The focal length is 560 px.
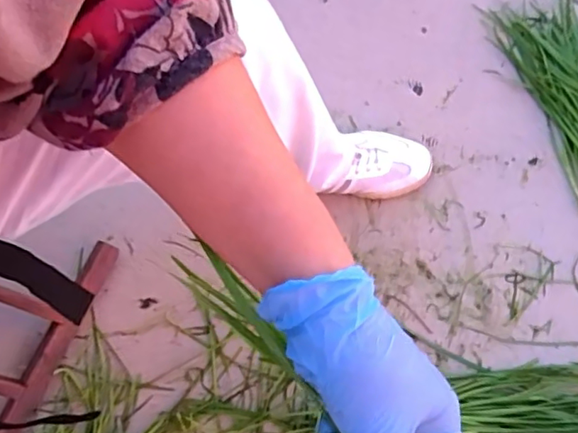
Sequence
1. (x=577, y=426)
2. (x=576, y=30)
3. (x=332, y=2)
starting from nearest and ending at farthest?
1. (x=577, y=426)
2. (x=576, y=30)
3. (x=332, y=2)

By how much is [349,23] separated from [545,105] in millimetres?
334

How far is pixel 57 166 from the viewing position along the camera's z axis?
16.03 inches

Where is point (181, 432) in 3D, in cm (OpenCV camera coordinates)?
(-13.5, 27.5, 71.5)

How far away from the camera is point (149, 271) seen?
2.630 feet

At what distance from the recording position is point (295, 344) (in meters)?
0.261

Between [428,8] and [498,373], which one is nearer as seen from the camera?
[498,373]

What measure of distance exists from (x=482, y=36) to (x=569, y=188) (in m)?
0.292

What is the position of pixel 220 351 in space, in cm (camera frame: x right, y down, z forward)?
(-8.9, 17.9, 74.4)

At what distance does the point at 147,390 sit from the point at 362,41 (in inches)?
23.85

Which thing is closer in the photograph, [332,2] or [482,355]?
[482,355]

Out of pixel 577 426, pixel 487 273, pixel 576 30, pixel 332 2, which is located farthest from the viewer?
pixel 332 2

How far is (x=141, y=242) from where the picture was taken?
81.7cm

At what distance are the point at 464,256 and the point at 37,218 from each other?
1.701 ft

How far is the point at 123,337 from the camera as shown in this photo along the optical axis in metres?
0.770

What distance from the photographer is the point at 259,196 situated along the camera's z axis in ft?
0.855

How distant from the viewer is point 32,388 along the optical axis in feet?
2.440

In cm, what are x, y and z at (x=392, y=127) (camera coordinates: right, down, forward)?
(15.5, -13.0, 83.6)

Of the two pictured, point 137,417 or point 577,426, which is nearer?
point 577,426

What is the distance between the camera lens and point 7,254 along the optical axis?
1.472 ft

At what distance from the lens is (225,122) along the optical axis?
26.9 cm

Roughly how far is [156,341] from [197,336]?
0.181 feet

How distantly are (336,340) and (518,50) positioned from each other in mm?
760
